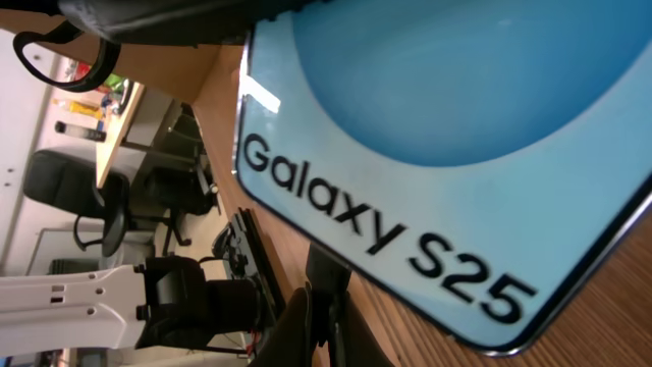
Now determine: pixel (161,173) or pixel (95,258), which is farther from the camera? Pixel (95,258) sits farther back.
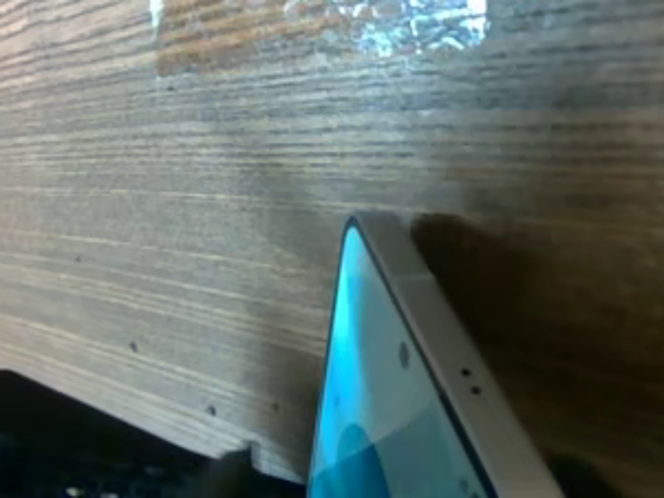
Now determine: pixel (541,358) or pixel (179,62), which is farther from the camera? Pixel (179,62) sits farther back.
